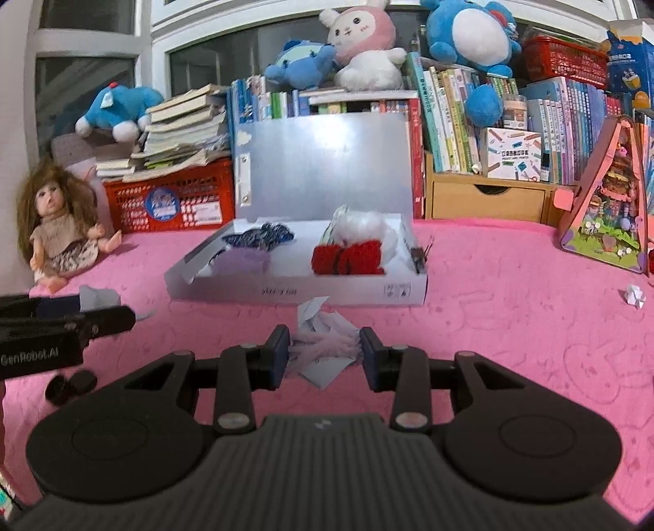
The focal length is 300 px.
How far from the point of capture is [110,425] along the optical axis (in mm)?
45

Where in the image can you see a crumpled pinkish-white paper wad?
(325,346)

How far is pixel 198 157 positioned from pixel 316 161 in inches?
8.10

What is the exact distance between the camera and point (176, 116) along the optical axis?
1.708 feet

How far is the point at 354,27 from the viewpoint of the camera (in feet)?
1.637

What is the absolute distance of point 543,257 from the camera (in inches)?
14.99

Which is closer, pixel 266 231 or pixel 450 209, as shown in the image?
pixel 266 231

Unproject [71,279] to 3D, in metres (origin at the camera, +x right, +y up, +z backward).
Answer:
(-0.459, -0.036, -0.413)

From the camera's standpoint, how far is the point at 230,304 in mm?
325

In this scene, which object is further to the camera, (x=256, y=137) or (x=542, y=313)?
(x=256, y=137)

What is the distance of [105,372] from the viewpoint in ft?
0.724

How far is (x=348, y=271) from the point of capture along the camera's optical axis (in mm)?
329

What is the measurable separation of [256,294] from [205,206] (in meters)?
0.352

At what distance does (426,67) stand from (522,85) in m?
0.296

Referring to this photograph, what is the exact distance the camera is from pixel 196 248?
16.07 inches

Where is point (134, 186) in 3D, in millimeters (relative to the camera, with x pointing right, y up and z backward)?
(-442, 173, -601)

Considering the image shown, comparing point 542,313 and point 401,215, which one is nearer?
point 542,313

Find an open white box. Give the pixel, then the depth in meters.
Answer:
[294,291], 0.310 meters

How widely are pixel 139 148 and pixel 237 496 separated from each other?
716 mm
